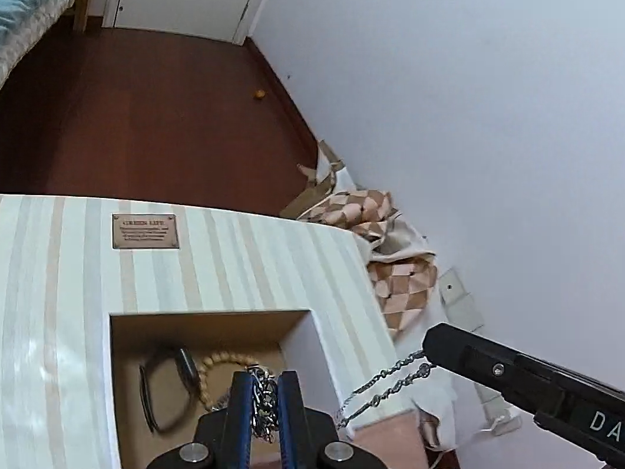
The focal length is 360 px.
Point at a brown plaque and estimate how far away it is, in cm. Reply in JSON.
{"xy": [133, 231], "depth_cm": 37.9}
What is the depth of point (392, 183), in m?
1.02
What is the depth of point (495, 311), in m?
0.72
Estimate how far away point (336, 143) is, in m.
1.27
